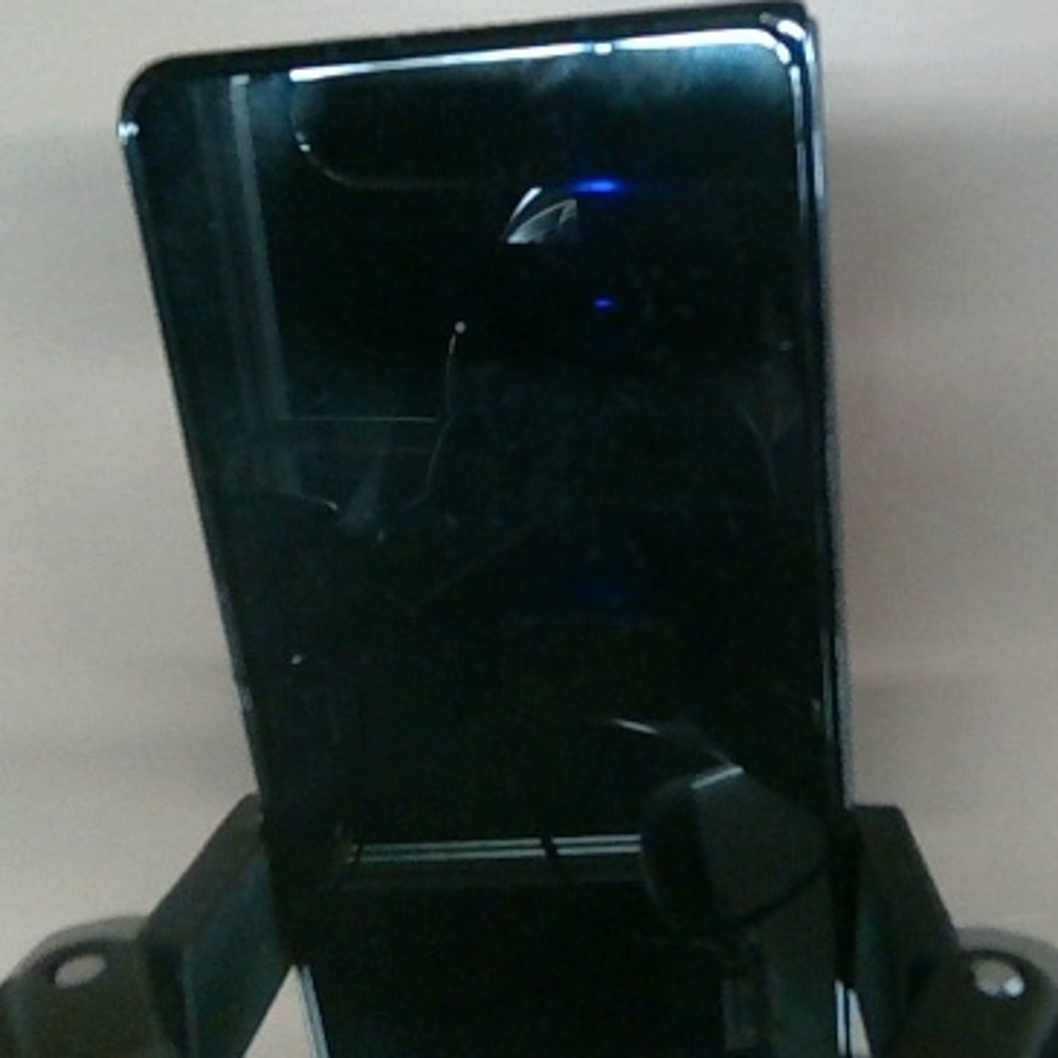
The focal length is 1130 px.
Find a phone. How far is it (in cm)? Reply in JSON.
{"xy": [491, 285], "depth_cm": 11.6}
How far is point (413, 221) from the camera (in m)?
0.114
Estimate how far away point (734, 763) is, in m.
0.132
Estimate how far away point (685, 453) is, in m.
0.121
